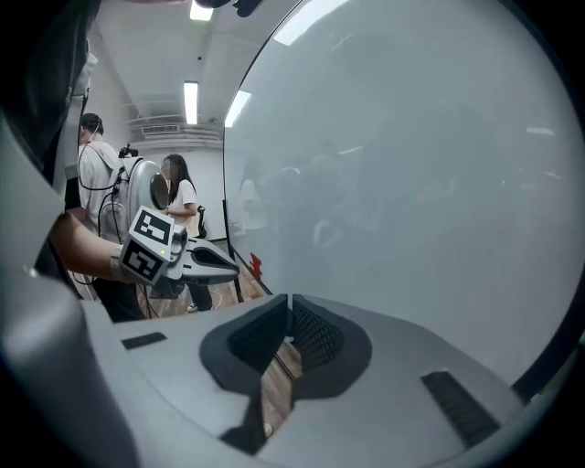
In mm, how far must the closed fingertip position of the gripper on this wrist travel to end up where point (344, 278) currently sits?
117

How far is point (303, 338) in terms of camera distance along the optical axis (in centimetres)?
8.7

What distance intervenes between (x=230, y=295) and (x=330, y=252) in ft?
5.992

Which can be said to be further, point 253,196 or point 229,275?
point 253,196

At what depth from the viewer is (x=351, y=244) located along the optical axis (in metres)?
0.174

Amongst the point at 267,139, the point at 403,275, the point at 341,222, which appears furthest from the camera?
the point at 267,139

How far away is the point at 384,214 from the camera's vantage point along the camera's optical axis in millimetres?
134

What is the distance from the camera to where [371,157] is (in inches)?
5.23

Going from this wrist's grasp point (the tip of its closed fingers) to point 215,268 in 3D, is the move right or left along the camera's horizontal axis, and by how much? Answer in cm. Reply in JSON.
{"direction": "left", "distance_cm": 12.5}

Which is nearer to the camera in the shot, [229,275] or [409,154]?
[409,154]

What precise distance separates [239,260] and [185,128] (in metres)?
3.985

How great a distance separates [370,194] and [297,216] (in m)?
0.142

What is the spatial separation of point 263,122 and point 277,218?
0.888 ft

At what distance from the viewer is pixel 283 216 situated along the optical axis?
0.980ft

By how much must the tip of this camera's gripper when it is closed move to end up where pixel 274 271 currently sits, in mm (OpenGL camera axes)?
(-45, -58, -268)

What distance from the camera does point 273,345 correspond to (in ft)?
0.278

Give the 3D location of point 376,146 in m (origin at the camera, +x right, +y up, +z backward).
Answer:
(0.091, 0.094, -0.126)

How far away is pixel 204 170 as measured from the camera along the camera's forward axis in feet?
10.166

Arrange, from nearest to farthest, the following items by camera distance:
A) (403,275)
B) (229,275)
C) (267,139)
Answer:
(403,275), (229,275), (267,139)

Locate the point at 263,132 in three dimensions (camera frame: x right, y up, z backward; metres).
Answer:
(-0.081, 0.267, -0.326)

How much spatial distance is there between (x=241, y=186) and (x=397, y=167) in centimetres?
53.8

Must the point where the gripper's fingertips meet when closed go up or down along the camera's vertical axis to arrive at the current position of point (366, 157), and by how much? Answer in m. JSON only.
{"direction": "up", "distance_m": 0.138}

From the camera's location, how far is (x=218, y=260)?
0.254 metres

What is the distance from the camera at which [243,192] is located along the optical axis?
0.520 m

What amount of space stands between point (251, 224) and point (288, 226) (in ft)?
0.773

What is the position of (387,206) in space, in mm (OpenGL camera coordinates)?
(100, 27, -130)

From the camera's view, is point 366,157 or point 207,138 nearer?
point 366,157
